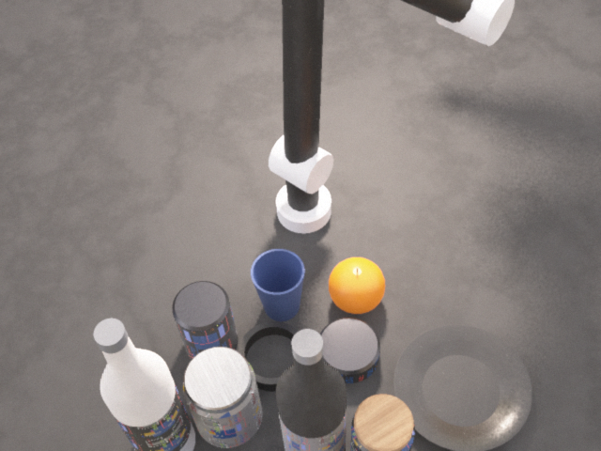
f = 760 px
Distance from camera to the can @ (351, 349): does it exceed 70in? Write 1 for yes and 0 for no.
=> 0
how far away is point (106, 389) from the camera in this shot
=> ~32.0in
how far between the can @ (351, 349) and the bottle @ (142, 394)
=> ~12.4in
I'd like the distance from the camera to the bottle @ (142, 394).
=> ~31.7in
Camera distance of the jar @ (382, 425)?
=> ~33.3in
